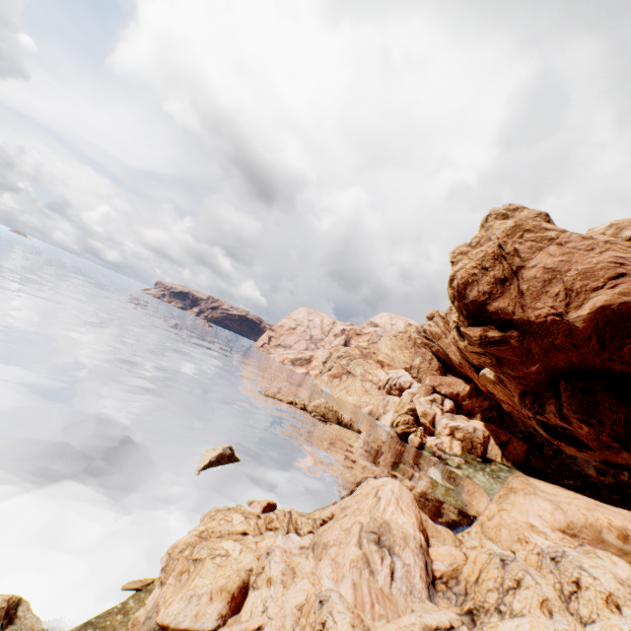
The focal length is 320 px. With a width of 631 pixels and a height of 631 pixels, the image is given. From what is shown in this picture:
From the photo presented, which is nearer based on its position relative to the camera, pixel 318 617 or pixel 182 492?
pixel 318 617

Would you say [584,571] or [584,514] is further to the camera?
[584,514]

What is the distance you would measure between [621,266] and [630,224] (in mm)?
16148

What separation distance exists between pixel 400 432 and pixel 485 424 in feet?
65.8

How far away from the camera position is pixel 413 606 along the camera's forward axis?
725 cm

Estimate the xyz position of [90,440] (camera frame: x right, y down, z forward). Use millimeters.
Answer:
(-11871, 6572, 16625)

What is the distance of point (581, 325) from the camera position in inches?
1149

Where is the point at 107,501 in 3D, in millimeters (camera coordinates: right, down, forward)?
(-8474, 7589, 12883)

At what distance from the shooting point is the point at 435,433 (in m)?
63.3

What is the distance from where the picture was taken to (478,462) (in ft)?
186

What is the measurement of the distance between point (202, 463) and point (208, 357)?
1691 inches

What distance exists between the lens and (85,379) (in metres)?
24.2

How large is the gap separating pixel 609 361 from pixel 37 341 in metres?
53.4

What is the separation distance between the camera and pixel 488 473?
53688mm

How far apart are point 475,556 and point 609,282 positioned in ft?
103

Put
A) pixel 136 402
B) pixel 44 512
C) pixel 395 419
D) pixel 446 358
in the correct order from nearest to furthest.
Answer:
pixel 44 512, pixel 136 402, pixel 395 419, pixel 446 358

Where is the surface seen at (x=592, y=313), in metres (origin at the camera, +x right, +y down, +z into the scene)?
(24.83, -0.22, 28.33)

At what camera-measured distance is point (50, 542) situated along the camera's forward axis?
10.1 m

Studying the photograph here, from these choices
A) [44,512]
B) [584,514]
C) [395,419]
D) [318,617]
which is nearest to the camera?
[318,617]

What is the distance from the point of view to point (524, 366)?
36.2m

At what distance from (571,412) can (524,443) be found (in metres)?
37.3

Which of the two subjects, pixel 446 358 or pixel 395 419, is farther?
pixel 446 358

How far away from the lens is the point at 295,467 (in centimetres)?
2469
